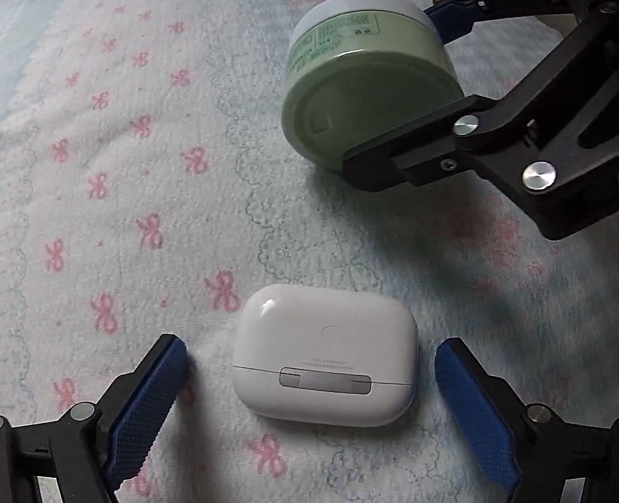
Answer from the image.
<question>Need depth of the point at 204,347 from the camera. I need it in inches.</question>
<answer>4.6 in.</answer>
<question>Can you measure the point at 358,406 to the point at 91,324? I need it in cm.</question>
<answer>10.5 cm.</answer>
